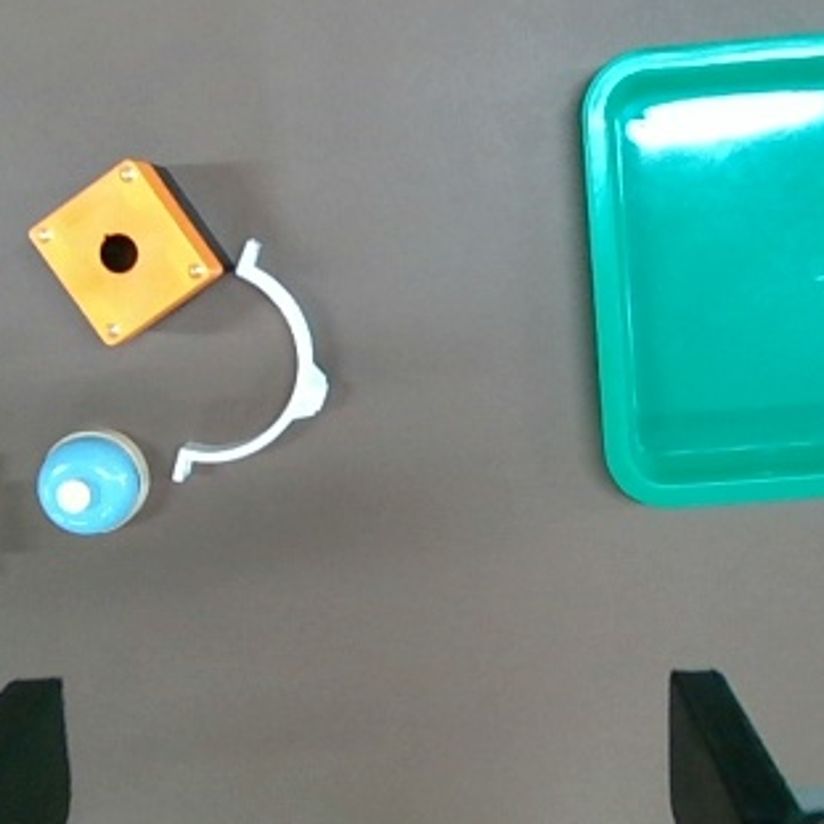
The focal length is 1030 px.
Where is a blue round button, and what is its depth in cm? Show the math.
Pixel: (91, 486)
Opposite edges: (38, 482), (147, 482)
Span in pixels = 147 - 38 = 109 px
Real span ≈ 6.2 cm
Distance from the camera = focal length × real span / span in pixels = 1030 × 6.2 / 109 = 58.6 cm
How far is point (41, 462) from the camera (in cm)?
63.9
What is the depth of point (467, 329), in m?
0.620
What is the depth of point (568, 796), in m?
0.649
